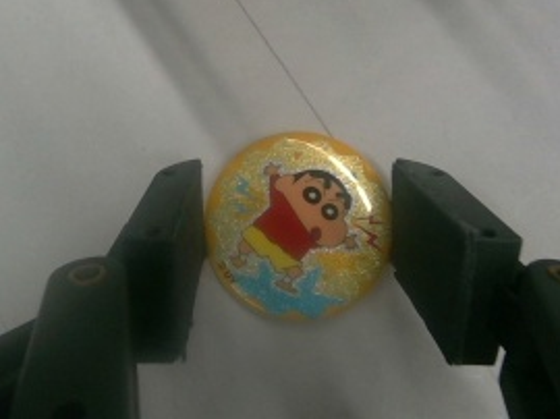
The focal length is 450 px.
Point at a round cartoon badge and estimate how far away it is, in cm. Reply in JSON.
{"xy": [297, 214], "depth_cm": 10.3}
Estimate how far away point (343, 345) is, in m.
0.105
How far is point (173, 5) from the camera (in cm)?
12.2
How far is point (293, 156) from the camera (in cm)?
10.6
